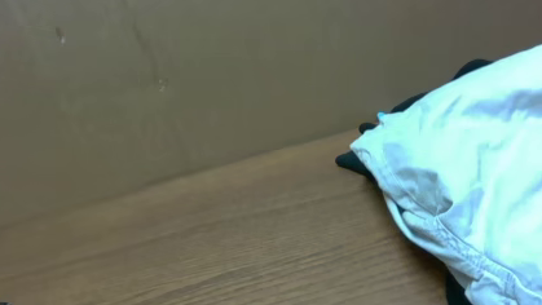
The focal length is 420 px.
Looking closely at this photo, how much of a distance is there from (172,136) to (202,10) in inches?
7.22

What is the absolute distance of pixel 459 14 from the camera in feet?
1.980

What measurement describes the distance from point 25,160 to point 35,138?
43 mm

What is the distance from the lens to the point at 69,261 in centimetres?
49.4

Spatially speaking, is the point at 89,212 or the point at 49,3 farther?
the point at 89,212

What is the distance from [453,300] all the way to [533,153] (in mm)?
116

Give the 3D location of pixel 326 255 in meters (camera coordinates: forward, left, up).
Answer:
(0.394, -0.050, -0.096)

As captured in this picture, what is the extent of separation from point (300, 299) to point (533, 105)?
24.9 centimetres

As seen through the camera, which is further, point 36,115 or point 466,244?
point 36,115

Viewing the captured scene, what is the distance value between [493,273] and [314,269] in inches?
6.11

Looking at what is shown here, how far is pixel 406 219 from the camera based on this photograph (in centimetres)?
33.0

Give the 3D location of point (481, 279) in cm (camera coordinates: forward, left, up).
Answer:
(26.3, -12.5, -7.6)

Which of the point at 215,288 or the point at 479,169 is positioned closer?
the point at 479,169

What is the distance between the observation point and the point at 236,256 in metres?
0.426

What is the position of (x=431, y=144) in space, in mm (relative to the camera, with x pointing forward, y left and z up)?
(344, -123, 6)

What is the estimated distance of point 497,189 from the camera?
29.2cm

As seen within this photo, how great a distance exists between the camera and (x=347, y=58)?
0.608m

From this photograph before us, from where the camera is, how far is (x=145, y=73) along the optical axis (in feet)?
1.901

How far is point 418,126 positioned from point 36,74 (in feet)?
1.627

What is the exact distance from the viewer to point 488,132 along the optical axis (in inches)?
13.33

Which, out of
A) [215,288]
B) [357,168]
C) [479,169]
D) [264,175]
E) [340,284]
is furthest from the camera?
[264,175]

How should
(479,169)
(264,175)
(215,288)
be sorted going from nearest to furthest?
(479,169)
(215,288)
(264,175)

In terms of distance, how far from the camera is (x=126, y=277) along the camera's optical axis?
1.432 feet
